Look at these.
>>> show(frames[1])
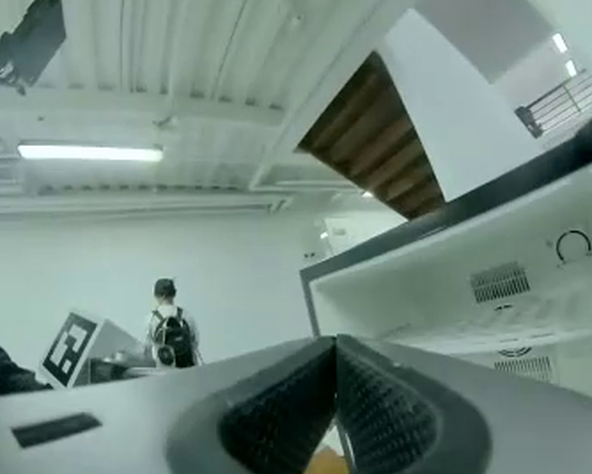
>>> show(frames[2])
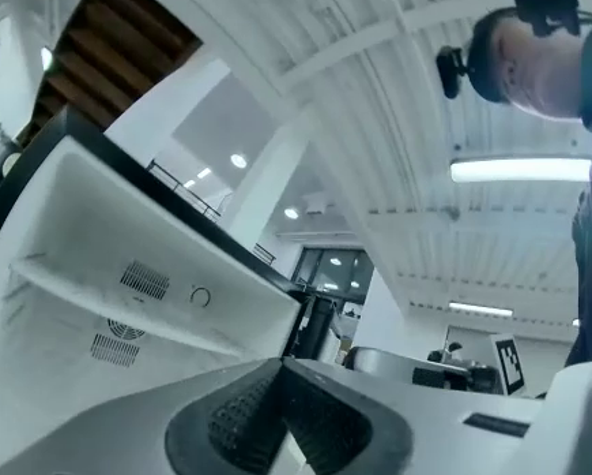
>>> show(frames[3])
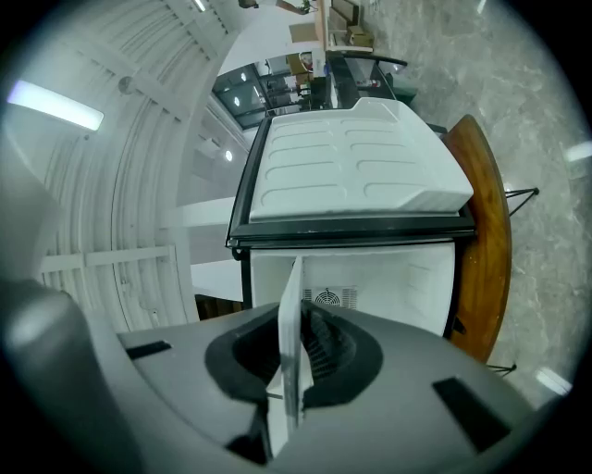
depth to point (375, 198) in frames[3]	0.7 ft
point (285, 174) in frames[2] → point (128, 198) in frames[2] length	4.7 ft
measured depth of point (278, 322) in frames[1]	11.4 ft
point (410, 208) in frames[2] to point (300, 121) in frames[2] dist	5.5 ft
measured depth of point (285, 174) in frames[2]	5.0 ft
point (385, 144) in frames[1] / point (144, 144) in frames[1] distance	7.9 ft
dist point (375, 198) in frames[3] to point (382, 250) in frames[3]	0.3 ft
